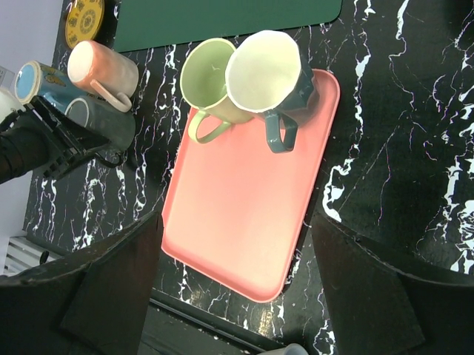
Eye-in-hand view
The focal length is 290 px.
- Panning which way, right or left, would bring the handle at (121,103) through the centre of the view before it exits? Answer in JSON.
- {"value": "left"}
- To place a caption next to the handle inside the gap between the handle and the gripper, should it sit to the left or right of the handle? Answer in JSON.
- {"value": "right"}
